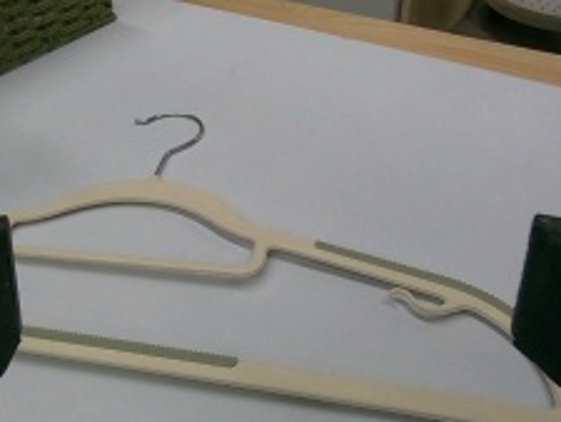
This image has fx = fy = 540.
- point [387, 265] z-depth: 10.8 inches
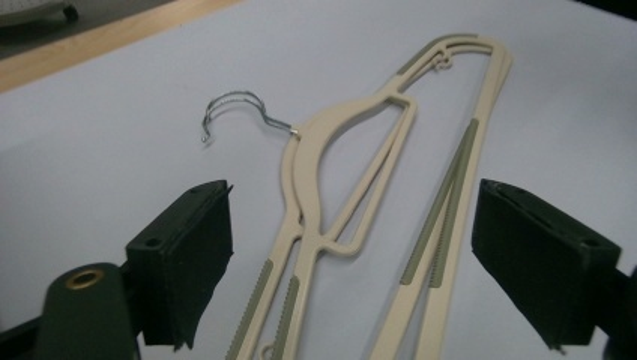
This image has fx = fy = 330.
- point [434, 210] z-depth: 8.5 inches
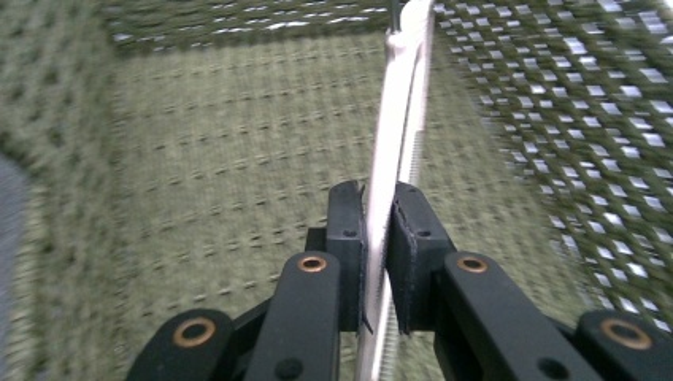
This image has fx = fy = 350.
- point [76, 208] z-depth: 5.7 inches
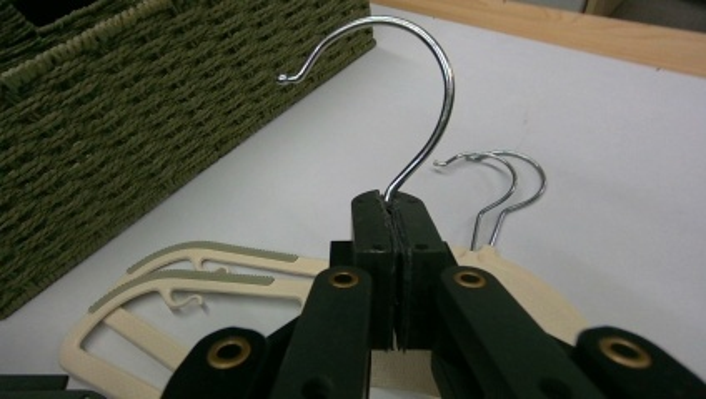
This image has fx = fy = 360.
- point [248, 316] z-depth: 8.1 inches
